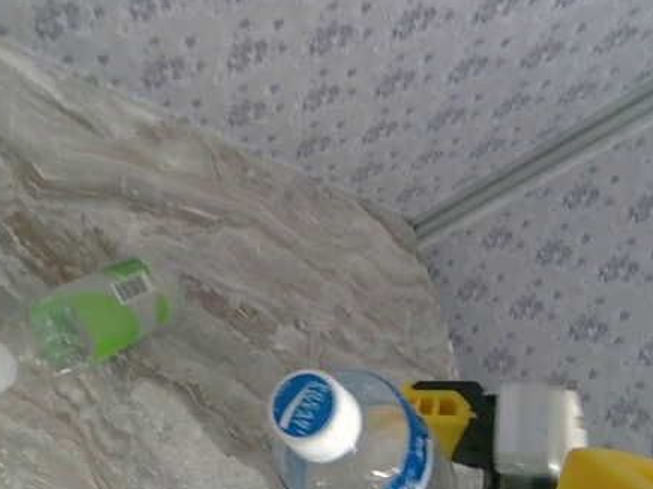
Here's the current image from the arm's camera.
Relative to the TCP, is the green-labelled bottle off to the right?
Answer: No
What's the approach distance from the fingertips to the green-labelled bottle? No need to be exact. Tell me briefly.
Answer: 26 cm or so.
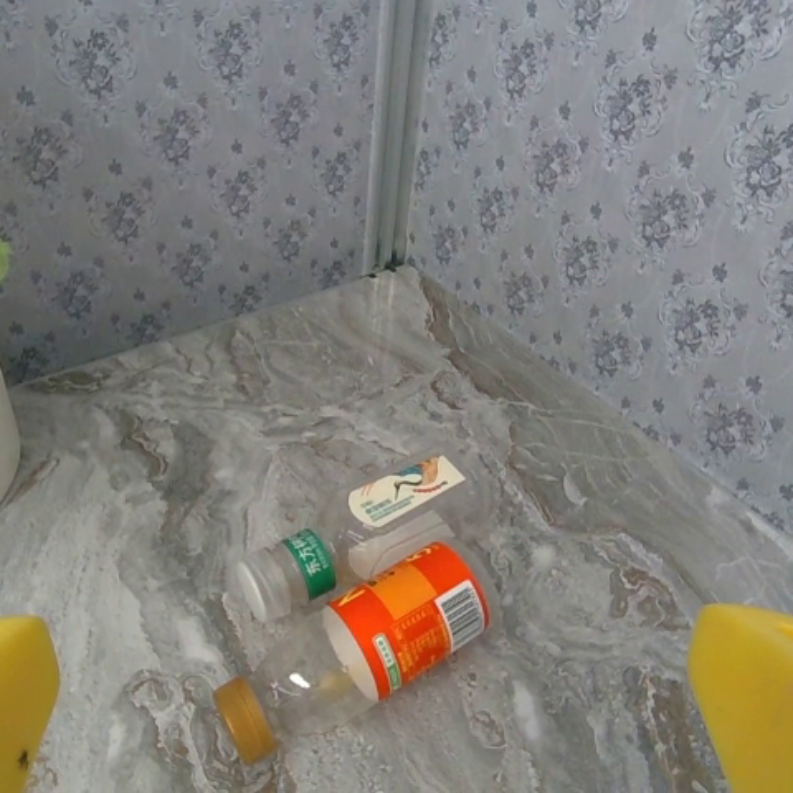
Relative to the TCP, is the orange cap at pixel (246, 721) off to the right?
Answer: No
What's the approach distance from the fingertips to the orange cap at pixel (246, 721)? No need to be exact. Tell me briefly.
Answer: 14 cm or so.
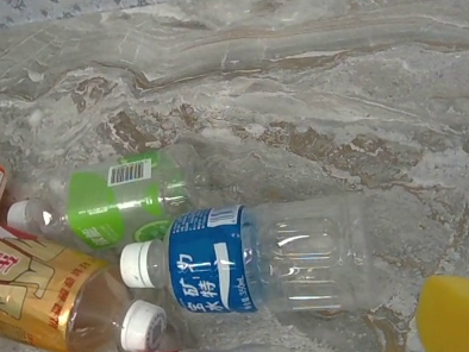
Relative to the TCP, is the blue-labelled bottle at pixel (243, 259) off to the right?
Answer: Yes
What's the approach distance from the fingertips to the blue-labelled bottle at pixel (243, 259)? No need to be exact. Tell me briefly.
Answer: 14 cm or so.
